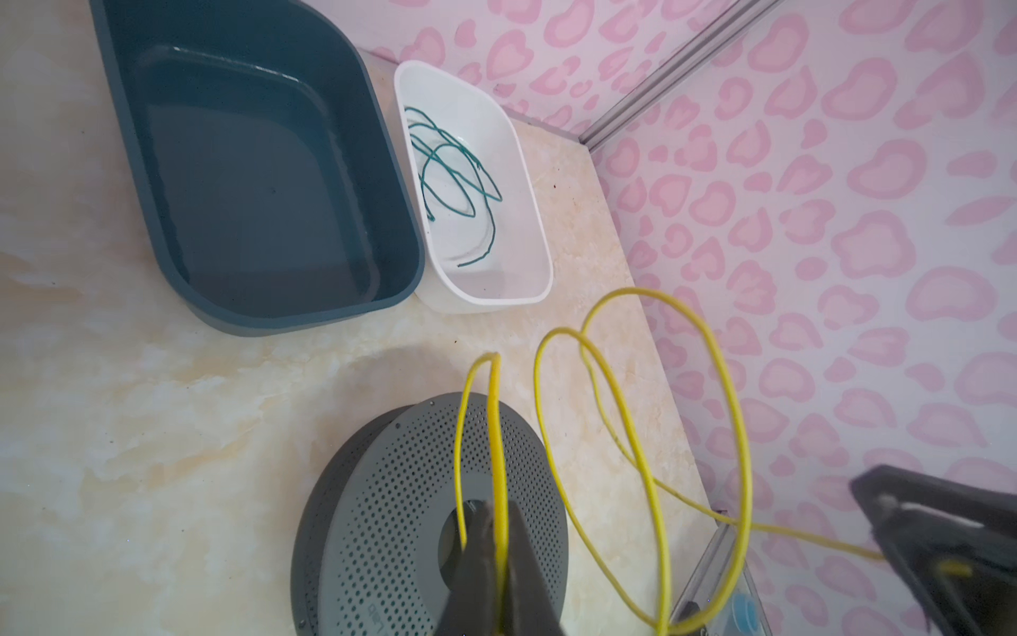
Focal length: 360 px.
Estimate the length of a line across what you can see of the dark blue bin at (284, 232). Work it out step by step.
Physical size ≈ 17.6 cm
Edges: (135, 181), (381, 114)
Size in pixels = √((381 − 135)² + (181 − 114)²) = 255 px
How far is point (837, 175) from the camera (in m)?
0.516
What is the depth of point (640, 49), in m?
0.574
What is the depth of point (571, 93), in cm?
61.8
